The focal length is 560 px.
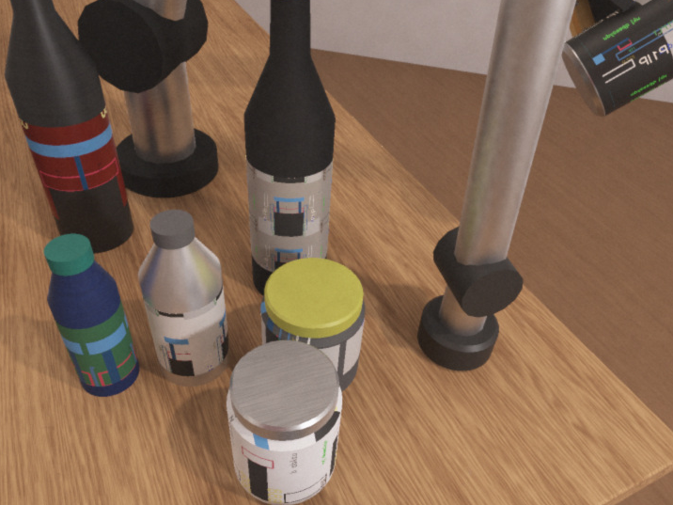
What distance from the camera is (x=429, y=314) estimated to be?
0.51 m

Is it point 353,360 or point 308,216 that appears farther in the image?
point 308,216

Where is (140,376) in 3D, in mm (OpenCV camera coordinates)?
(-170, 108, 484)

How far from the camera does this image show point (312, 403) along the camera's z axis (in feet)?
1.17

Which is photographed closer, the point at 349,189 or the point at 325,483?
the point at 325,483

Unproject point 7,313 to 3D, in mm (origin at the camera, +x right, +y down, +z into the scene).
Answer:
(-311, 58, 528)

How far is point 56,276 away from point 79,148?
0.572 feet

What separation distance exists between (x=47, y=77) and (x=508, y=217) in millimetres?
395

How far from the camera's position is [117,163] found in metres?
0.57

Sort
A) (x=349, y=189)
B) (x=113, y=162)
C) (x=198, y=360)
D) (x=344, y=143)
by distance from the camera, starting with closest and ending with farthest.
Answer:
(x=198, y=360) → (x=113, y=162) → (x=349, y=189) → (x=344, y=143)

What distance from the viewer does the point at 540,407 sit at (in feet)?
1.59

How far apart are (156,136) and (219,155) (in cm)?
12.0

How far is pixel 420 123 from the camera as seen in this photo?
2696 mm

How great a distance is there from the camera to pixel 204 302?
1.385 feet

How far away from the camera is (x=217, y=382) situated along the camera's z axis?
19.05 inches

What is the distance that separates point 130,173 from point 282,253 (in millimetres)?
258

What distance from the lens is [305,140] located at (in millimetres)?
440
